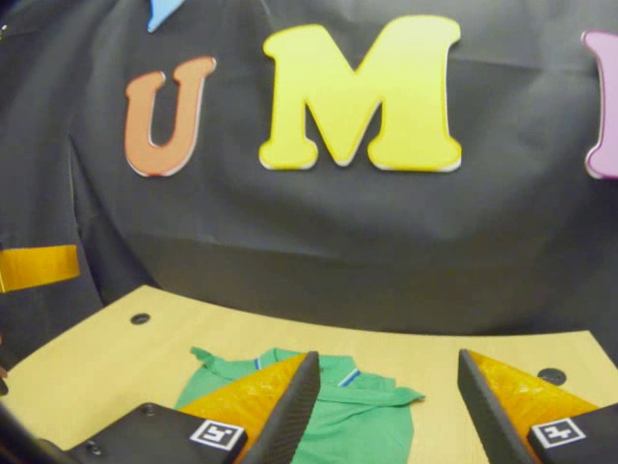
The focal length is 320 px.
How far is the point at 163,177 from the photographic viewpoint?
64.1 centimetres

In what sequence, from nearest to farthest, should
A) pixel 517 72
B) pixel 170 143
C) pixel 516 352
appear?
pixel 517 72
pixel 516 352
pixel 170 143

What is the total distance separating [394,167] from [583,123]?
33.4 cm

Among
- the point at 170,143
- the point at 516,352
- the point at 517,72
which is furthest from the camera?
the point at 170,143

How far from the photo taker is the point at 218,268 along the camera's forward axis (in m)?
0.657

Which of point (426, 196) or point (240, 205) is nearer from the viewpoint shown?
point (426, 196)

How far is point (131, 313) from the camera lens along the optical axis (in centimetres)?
64.9

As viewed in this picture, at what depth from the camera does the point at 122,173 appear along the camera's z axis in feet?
2.264

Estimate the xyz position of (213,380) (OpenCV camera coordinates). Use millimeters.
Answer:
(-175, 277, 449)

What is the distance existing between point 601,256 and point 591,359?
0.738 feet

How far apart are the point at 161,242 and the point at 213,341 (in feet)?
0.983

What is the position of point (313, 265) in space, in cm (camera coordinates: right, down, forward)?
(0.8, 7.1, 57.3)

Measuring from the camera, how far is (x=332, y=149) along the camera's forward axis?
49.7cm

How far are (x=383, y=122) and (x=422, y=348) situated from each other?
1.491ft

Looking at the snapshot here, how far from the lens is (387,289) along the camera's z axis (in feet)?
1.772

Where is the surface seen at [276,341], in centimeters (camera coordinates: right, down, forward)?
(-7.2, 23.9, 56.5)

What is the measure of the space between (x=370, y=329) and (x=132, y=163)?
709mm

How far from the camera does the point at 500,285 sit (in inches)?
18.16

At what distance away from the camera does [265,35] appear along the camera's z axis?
19.02 inches

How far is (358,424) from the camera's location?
333mm

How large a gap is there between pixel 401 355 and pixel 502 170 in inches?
15.68

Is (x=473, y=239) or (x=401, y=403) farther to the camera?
(x=473, y=239)

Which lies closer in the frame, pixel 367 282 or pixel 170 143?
pixel 367 282
